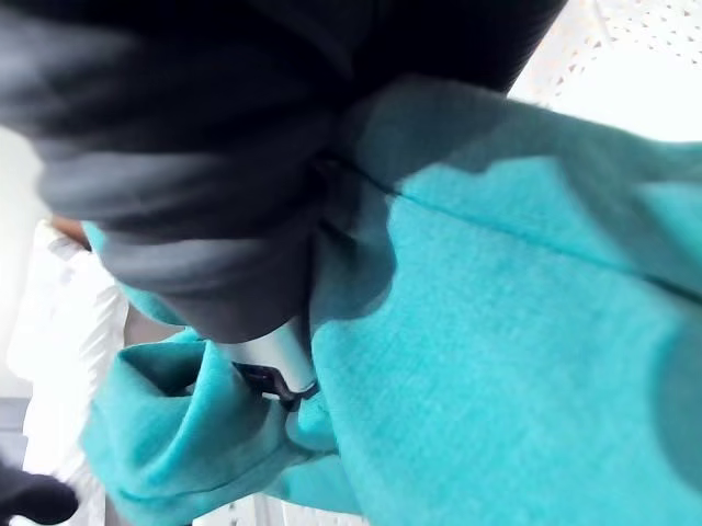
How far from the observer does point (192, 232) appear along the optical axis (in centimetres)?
6.3

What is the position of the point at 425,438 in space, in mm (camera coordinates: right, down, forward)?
(16, 31, 63)

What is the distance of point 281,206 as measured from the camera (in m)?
0.066

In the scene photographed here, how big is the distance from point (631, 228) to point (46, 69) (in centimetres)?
12.5

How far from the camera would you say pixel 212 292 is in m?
0.070

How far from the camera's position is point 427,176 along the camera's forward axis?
6.4 centimetres

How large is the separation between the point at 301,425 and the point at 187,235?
0.178ft

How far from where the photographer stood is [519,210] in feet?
0.207

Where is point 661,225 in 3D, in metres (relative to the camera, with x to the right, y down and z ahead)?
(0.060, -0.010, 0.061)

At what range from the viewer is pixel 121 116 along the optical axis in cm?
4.9

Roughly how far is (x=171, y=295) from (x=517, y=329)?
0.070 metres

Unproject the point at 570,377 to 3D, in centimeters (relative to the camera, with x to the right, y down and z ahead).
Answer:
(4.0, 1.8, 5.7)

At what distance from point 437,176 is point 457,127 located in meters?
0.011

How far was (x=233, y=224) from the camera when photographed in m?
0.063

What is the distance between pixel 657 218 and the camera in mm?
62

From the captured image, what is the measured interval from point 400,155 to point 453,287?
0.092ft

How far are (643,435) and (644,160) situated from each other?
0.053 meters

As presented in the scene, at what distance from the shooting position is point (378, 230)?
0.066m
